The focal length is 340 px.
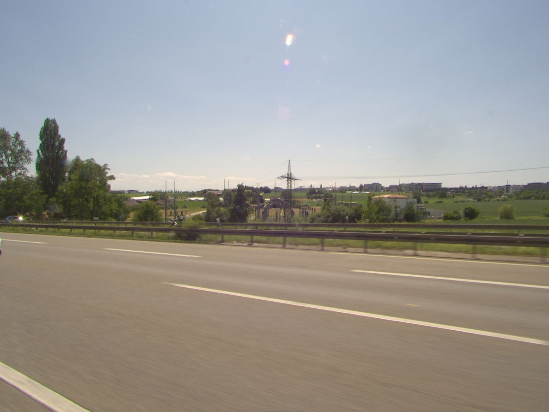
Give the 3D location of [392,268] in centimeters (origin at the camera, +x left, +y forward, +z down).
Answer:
(-340, 967, 174)

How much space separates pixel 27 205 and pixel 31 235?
66.7 meters

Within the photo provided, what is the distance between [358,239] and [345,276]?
5.90 metres

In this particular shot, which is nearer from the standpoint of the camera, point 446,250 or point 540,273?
point 540,273

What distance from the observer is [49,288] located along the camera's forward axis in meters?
6.90

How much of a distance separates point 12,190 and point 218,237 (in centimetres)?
8059

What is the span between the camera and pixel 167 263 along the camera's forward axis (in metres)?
10.5

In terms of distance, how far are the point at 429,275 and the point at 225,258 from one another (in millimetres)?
6610

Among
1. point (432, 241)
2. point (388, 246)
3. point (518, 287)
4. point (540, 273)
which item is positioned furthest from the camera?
point (388, 246)

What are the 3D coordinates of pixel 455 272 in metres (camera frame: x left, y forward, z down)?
(-4.90, 9.07, 1.72)

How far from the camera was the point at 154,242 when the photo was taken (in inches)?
730

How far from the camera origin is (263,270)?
936 centimetres

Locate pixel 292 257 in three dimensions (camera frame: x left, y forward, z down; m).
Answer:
(-0.66, 12.18, 1.79)

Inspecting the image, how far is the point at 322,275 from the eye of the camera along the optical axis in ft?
27.6

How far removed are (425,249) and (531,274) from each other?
19.6 feet

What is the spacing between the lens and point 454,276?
27.8 ft

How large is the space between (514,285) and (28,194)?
94714mm

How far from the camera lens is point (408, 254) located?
43.0 feet

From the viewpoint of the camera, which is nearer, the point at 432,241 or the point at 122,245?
the point at 432,241

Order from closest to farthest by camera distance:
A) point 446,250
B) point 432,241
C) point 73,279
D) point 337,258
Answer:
point 73,279 < point 337,258 < point 432,241 < point 446,250

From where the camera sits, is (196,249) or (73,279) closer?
(73,279)

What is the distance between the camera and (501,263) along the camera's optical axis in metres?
10.9

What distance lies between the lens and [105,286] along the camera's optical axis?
7182mm
